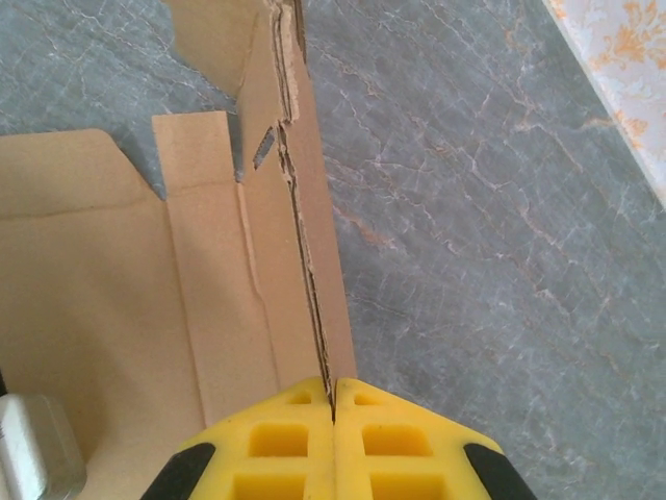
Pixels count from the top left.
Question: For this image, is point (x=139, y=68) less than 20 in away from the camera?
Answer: Yes.

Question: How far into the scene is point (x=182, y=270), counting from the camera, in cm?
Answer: That's 25.2 cm.

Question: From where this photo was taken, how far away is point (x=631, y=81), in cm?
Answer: About 35.4 cm from the camera.

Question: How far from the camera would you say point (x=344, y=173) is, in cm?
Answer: Roughly 29.3 cm from the viewpoint.

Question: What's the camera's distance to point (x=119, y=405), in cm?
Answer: Approximately 23.4 cm.

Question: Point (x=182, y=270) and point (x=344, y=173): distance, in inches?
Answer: Looks like 5.1 in.

